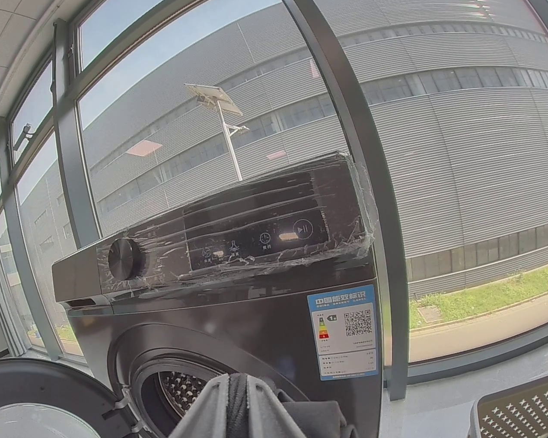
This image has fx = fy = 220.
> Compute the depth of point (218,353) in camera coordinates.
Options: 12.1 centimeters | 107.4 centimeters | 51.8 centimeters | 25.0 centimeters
25.0 centimeters
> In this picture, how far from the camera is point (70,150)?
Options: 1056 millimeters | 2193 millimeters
1056 millimeters
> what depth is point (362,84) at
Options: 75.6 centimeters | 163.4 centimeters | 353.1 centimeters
75.6 centimeters
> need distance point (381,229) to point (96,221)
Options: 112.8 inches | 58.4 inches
58.4 inches
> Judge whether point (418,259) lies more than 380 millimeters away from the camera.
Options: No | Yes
Yes
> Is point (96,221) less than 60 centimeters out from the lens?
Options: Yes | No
No
